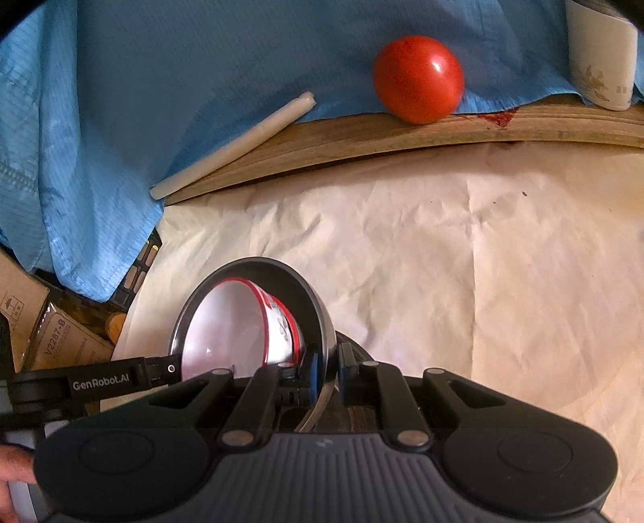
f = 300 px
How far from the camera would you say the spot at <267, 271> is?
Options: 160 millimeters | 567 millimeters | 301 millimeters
160 millimeters
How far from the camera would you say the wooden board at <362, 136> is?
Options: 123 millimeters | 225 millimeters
225 millimeters
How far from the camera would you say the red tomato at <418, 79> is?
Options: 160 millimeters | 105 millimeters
160 millimeters
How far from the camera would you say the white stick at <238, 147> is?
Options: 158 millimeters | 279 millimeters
279 millimeters
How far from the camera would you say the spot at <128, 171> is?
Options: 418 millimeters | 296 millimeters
296 millimeters
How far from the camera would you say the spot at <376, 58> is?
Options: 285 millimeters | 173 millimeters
173 millimeters
